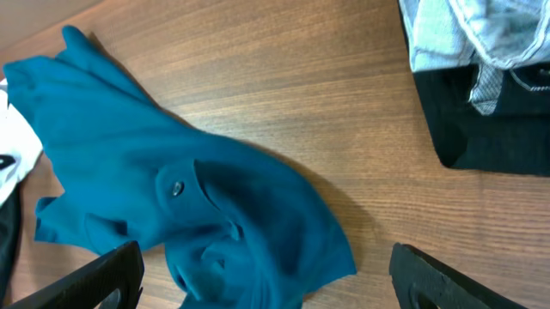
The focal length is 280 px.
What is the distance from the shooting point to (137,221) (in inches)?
9.71

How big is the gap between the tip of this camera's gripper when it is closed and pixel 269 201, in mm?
114

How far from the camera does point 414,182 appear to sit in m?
0.224

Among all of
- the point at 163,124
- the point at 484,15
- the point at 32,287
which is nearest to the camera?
the point at 484,15

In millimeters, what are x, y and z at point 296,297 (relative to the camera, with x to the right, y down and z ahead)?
(16, 98, 190)

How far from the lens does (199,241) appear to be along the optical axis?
23.4 centimetres

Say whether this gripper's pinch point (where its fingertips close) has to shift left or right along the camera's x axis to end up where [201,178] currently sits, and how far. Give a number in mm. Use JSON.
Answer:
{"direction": "left", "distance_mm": 51}

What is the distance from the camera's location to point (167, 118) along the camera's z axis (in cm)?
34.3

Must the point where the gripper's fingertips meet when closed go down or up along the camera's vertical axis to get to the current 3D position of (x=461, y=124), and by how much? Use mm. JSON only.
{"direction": "up", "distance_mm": 55}

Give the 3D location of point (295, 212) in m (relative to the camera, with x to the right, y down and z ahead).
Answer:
(0.017, 0.043, 0.207)

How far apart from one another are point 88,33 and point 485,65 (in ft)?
1.921

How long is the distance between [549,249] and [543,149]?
0.221ft

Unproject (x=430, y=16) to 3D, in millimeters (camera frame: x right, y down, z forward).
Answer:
(91, -79, 159)

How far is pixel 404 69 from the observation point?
243 mm

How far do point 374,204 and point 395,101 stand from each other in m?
0.091

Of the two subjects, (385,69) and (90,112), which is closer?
(385,69)

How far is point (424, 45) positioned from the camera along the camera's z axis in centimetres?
16.6

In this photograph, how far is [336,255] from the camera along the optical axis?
215 mm

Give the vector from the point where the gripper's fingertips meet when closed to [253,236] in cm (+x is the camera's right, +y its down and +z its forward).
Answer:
(-1.2, 1.9, 8.8)

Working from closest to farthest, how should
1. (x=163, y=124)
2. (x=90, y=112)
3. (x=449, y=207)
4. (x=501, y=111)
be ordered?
(x=501, y=111) → (x=449, y=207) → (x=163, y=124) → (x=90, y=112)

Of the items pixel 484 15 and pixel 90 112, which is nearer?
pixel 484 15

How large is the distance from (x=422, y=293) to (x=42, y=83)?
0.590m

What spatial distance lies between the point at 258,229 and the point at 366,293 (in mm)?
114

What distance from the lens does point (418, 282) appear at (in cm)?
7.9

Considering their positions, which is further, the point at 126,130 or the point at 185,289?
the point at 126,130

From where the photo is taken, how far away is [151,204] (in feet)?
0.688

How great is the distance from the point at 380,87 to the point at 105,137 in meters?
0.335
